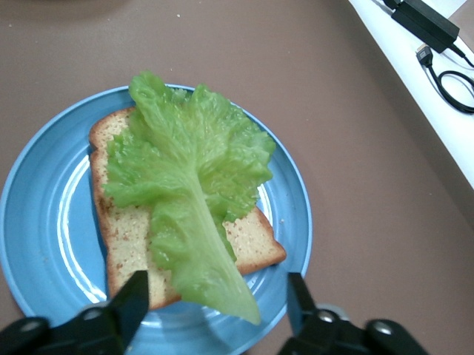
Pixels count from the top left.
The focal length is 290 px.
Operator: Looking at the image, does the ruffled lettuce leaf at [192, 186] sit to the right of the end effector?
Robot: No.
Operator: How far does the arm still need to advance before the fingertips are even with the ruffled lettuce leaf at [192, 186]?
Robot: 1.7 cm.
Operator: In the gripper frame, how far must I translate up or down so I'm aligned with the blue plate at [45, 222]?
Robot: Up: 3.1 cm.
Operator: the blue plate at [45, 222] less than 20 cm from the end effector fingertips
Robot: Yes.
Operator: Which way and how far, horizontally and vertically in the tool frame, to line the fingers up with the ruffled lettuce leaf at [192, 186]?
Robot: Left: 1.7 cm, up: 5.4 cm.
